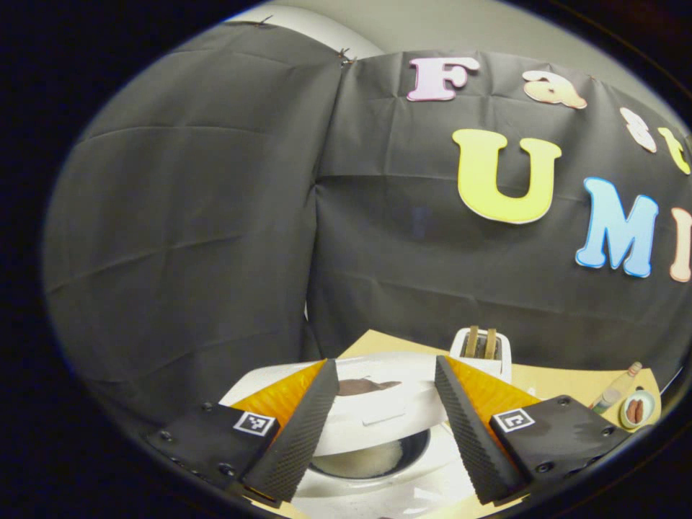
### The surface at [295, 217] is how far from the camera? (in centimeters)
I'd estimate 83 cm.

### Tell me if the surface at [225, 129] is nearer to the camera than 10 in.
No

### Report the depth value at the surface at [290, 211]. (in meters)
I'd estimate 0.81 m.

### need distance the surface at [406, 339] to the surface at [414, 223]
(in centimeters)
They're about 48 cm apart.

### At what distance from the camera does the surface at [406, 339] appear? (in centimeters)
It's about 78 cm away.

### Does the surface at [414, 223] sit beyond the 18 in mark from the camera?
Yes

